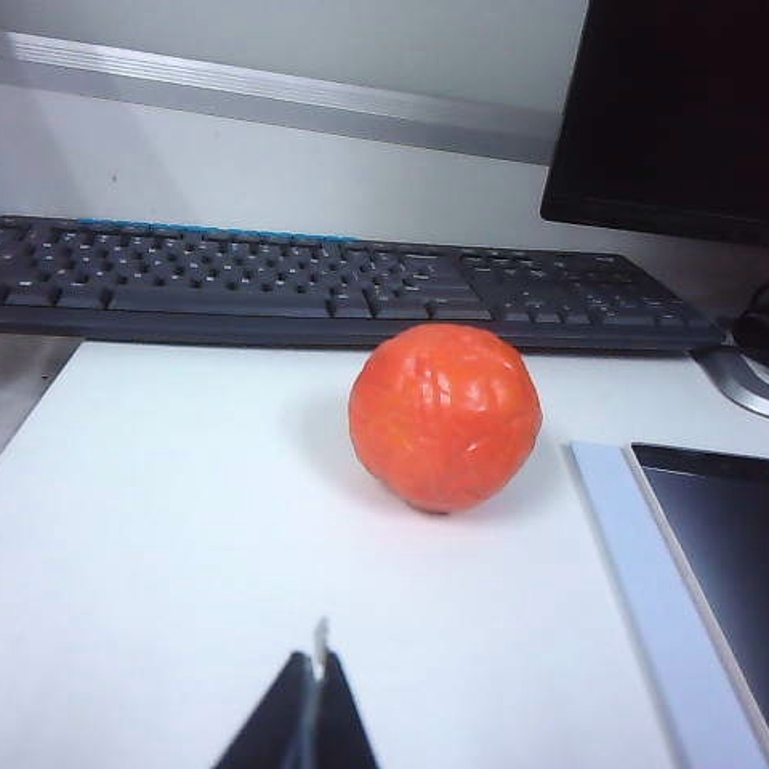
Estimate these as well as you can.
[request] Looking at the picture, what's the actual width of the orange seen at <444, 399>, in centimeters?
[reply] Probably around 7 cm.
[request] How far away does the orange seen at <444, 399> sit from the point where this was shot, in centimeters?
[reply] 26 cm or so.
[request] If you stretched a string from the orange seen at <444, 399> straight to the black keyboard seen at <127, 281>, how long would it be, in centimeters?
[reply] About 22 cm.
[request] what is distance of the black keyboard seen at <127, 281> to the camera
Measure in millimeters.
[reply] It's 391 mm away.
